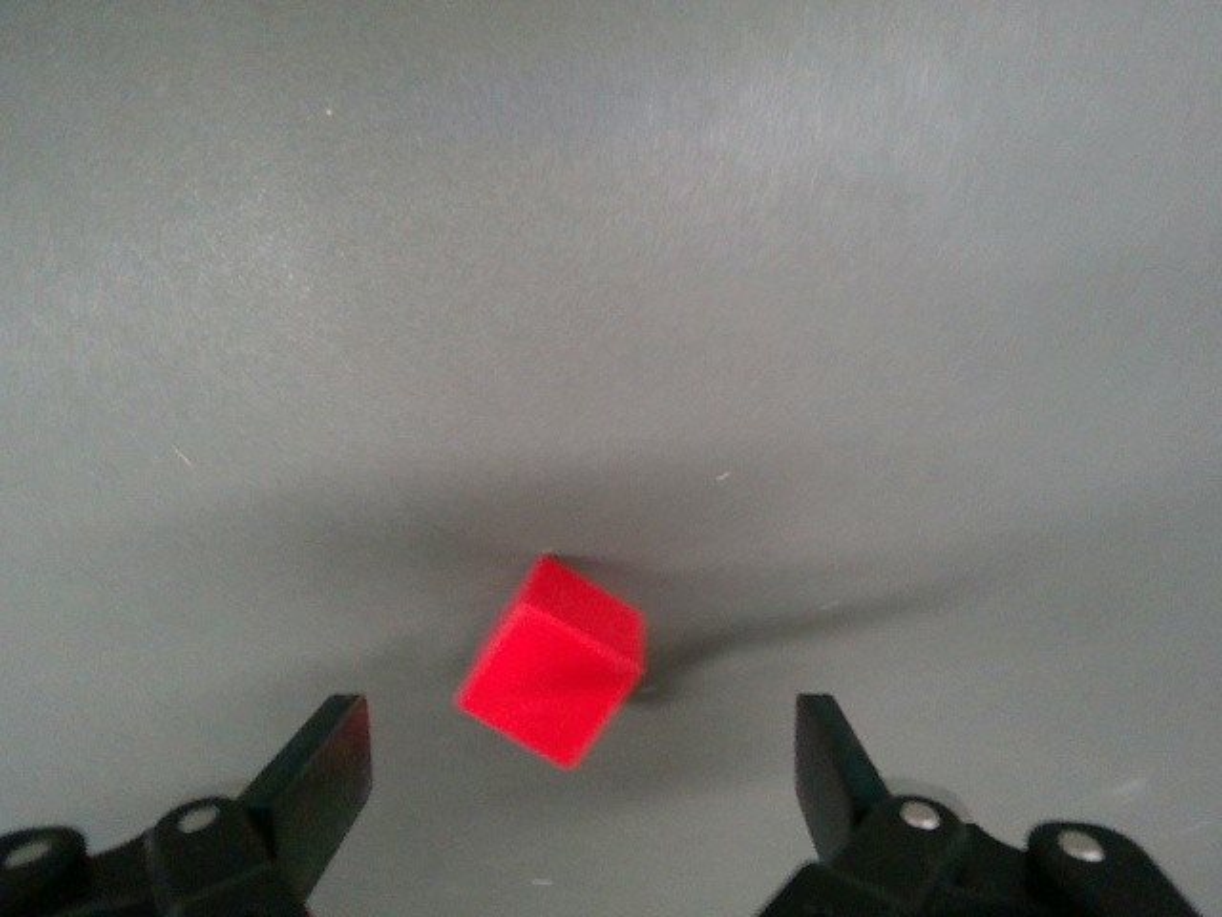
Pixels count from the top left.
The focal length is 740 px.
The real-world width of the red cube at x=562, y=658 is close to 4 cm.
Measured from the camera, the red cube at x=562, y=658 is 18 cm away.
